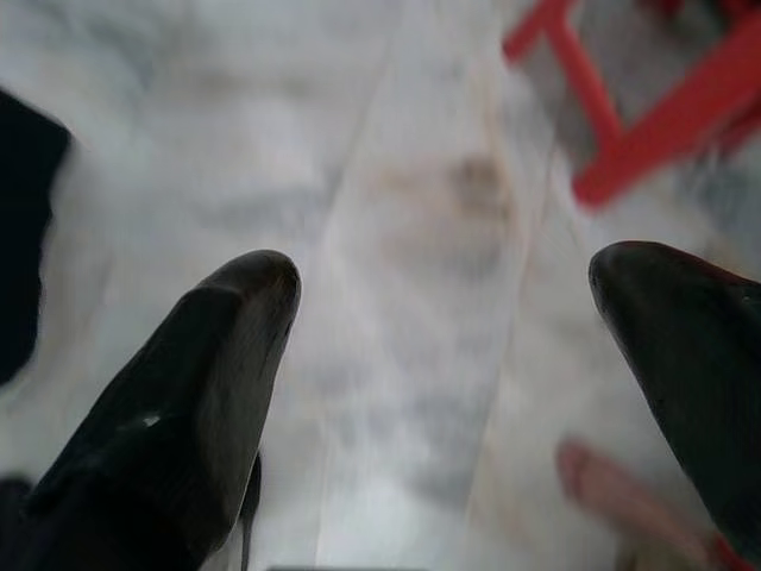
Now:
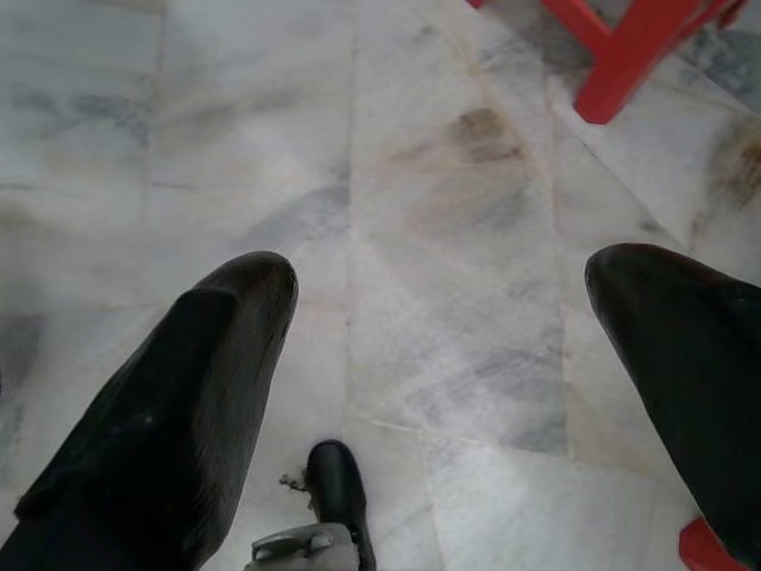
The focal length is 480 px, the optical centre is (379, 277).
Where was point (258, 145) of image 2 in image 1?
[260, 125]
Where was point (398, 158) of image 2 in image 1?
[392, 182]
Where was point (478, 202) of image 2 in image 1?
[454, 248]
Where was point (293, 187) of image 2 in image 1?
[281, 176]
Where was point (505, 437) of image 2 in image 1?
[411, 480]
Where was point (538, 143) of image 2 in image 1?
[527, 209]
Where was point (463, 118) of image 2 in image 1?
[465, 162]
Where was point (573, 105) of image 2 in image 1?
[570, 186]
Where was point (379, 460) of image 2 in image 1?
[282, 469]
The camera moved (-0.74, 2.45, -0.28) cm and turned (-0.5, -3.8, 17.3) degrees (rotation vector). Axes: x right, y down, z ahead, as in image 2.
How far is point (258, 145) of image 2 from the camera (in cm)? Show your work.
Same point in image 1: (260, 125)
Lens distortion: small
Corrected for the turn = (260, 125) rotated by (0.5, 3.8, -17.3) degrees = (253, 160)
Parallax in y = 160 - 145 = 15 px
Pixels from centre = 160 - 277 = -117 px
Depth = (focal length * move down - pixels from centre * move ahead) / parallax = (480 * 2.45 - (-117) * (-0.28)) / 15 = (1176 - 32.76) / 15 = 1143.24 / 15 = 76.2 cm
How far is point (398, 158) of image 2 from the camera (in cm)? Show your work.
Same point in image 1: (392, 182)
Lens distortion: small
Corrected for the turn = (392, 182) rotated by (0.5, 3.8, -17.3) degrees = (394, 173)
Parallax in y = 173 - 158 = 15 px
Pixels from centre = 173 - 277 = -104 px
Depth = (focal length * move down - pixels from centre * move ahead) / parallax = (480 * 2.45 - (-104) * (-0.28)) / 15 = (1176 - 29.12) / 15 = 1146.88 / 15 = 76.5 cm
